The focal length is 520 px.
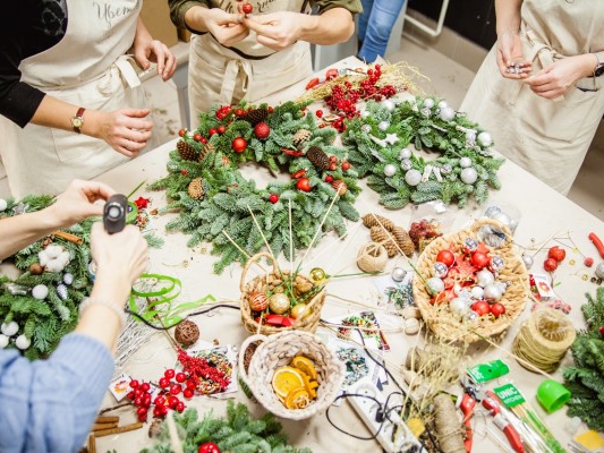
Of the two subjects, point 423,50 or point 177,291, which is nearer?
point 177,291

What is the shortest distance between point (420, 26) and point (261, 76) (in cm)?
230

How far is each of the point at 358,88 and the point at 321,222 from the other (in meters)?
0.70

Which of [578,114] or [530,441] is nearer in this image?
[530,441]

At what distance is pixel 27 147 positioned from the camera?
5.60 ft

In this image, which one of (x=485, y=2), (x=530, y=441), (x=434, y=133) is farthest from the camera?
(x=485, y=2)

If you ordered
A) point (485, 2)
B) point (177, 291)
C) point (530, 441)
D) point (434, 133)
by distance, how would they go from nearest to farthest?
1. point (530, 441)
2. point (177, 291)
3. point (434, 133)
4. point (485, 2)

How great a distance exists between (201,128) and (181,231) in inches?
14.7

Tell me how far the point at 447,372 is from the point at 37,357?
95 cm

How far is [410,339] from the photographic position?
1334mm

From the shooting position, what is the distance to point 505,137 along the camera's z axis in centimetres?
206

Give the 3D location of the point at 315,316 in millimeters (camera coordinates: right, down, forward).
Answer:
(32, 213, 1221)

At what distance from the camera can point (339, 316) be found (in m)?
1.36

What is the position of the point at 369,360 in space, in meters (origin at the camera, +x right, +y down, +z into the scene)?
(0.17, 0.33, 1.27)

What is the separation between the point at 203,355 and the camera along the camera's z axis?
1.27 meters

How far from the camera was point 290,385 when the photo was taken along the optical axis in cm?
117

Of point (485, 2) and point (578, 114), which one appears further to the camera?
point (485, 2)

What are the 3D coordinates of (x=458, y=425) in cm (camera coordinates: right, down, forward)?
(34, 43, 112)

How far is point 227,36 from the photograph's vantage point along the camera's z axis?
64.1 inches

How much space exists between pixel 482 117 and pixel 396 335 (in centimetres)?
116

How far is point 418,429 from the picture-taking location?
112 cm

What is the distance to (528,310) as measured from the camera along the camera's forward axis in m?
1.40

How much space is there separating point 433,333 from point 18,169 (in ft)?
4.75
